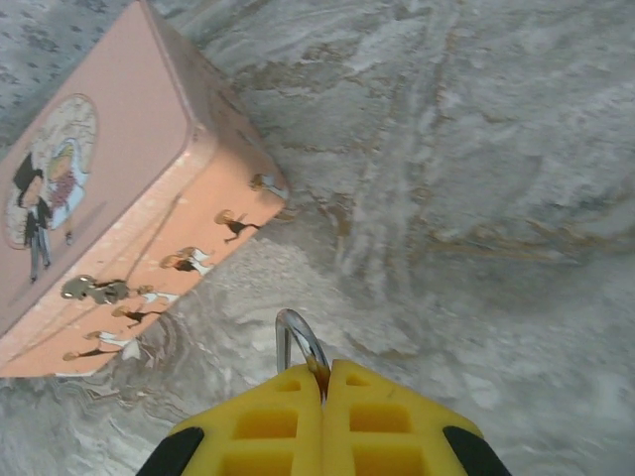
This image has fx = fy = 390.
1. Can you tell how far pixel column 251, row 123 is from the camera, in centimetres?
Depth: 29.7 centimetres.
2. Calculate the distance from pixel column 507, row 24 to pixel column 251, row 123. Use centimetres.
Around 18.1 centimetres, point to point.
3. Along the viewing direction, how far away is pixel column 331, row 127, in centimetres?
Its depth is about 25.9 centimetres.
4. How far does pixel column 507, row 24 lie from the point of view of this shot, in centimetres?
The depth is 21.5 centimetres.
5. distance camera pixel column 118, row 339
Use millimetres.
Around 292 millimetres.
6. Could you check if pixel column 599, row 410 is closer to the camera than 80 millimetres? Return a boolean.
False
